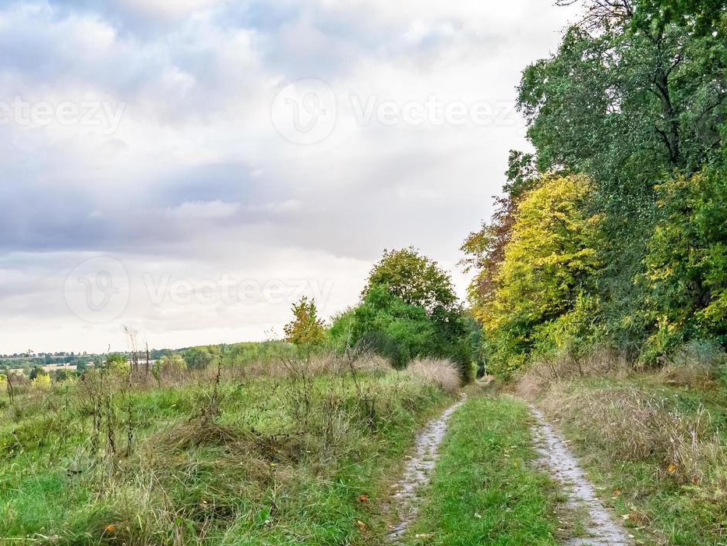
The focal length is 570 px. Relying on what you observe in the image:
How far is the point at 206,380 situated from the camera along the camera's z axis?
42.0 feet

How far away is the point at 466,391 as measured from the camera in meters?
32.6

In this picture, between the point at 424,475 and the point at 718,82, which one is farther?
the point at 718,82

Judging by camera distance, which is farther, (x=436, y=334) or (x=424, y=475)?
(x=436, y=334)

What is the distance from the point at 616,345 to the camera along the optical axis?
20.1 metres

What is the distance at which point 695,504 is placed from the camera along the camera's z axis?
595 centimetres

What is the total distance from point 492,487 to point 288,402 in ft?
13.3

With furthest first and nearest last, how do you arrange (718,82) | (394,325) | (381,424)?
1. (394,325)
2. (718,82)
3. (381,424)

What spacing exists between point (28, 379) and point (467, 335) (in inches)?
1402

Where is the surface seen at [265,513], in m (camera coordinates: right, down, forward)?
(-0.99, 2.44, 5.59)

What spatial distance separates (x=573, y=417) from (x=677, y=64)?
36.7 ft

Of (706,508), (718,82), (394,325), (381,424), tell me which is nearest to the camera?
(706,508)

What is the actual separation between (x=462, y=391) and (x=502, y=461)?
22123mm

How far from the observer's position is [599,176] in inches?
698

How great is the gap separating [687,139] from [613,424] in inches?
436

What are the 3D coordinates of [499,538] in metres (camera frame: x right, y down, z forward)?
(1.37, 2.67, 5.56)

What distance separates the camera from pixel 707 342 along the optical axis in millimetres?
15093

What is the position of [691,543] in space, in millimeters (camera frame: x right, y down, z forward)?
(3073, 2535, 5198)

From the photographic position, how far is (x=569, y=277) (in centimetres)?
2471

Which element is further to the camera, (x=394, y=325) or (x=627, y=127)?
(x=394, y=325)

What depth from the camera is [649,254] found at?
654 inches

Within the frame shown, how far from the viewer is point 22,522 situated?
4134mm

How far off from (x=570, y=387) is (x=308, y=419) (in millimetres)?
11046
